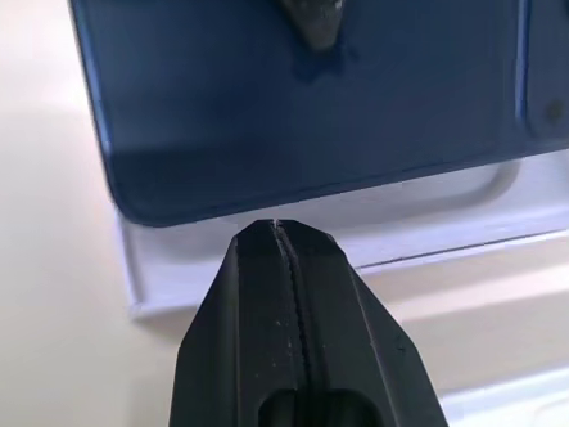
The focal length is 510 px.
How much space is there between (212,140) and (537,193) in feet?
0.439

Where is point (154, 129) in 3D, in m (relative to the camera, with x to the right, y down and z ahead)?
(-0.028, -0.018, 0.105)

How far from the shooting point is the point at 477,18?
123 mm

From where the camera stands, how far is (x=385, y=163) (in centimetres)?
12.0

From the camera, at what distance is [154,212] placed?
11.0 cm

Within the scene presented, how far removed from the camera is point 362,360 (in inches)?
2.46

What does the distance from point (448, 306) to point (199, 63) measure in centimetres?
11.1

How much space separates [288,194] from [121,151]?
3.8cm

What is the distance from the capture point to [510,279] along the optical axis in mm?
176

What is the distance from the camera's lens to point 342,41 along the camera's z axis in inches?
4.25

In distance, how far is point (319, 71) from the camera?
0.355 ft

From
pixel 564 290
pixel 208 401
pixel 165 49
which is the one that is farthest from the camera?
pixel 564 290

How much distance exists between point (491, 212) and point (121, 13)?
13.9 centimetres

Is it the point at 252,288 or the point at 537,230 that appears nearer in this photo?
the point at 252,288

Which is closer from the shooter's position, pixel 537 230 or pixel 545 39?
pixel 545 39

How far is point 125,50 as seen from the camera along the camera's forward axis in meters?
0.101

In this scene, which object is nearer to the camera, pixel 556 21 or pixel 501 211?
pixel 556 21

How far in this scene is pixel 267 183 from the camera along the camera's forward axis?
0.376ft

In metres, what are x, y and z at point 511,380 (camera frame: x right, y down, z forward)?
(0.068, 0.050, 0.161)

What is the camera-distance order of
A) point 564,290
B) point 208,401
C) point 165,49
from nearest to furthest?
point 208,401
point 165,49
point 564,290

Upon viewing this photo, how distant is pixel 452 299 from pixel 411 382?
0.364 feet

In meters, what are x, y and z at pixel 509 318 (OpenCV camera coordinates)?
(0.071, 0.033, 0.170)

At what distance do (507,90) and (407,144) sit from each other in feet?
0.103
